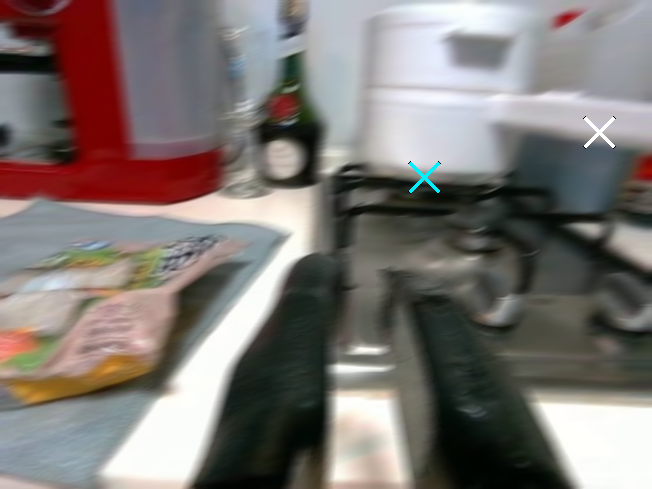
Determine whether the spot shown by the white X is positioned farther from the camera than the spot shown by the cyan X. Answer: no
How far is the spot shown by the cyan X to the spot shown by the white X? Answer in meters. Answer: 0.15 metres
